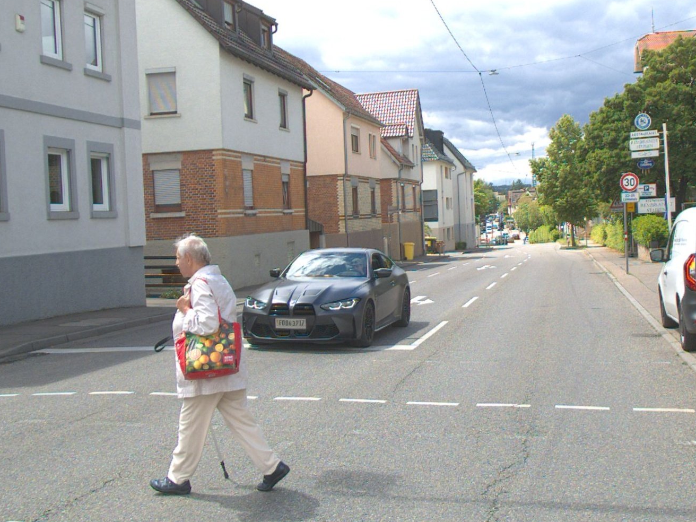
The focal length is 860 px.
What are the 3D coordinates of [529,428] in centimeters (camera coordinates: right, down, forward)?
(149, 132, 702)

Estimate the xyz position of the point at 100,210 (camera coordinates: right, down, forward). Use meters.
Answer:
(-5.77, -1.12, 20.34)

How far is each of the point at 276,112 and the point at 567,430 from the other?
26553 mm

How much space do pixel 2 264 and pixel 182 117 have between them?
469 inches

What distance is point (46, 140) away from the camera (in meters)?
18.1

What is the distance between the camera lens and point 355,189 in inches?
1757

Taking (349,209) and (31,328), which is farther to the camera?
(349,209)

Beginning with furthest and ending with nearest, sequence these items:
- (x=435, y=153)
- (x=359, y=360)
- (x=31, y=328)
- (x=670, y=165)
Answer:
(x=435, y=153) > (x=670, y=165) > (x=31, y=328) > (x=359, y=360)

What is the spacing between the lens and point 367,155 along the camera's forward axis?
153 feet

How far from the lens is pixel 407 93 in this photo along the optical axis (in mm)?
60938

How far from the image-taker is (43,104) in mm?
17971

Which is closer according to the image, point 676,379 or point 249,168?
point 676,379

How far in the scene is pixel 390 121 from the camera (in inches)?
2348

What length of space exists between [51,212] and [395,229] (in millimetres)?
37988

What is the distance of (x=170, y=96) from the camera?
1090 inches

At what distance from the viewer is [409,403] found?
8282mm

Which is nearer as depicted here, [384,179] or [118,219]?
[118,219]

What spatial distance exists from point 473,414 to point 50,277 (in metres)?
12.6

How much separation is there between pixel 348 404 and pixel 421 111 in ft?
181

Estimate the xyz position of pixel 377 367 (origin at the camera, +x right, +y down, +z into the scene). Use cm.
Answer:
(36, 125, 1060)

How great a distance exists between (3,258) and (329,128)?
26571 millimetres

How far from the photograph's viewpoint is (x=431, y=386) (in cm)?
920

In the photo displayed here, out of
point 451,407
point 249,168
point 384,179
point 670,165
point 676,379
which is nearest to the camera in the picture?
point 451,407
